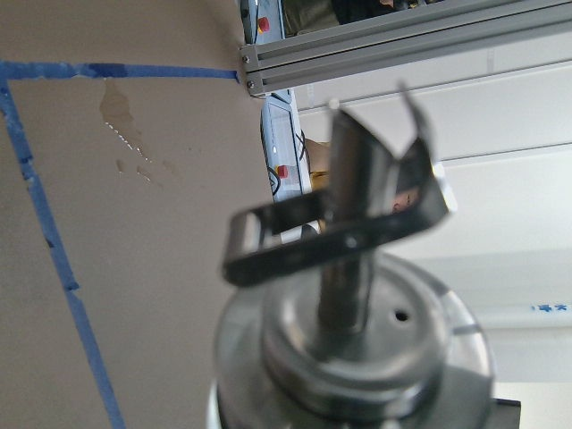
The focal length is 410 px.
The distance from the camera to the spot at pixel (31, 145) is 0.235 m.
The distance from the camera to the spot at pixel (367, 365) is 0.133 m.
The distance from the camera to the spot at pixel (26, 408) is 0.215 m.
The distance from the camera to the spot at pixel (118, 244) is 0.295 m.
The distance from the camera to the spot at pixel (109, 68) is 0.305 m.
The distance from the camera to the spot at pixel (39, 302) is 0.229 m.
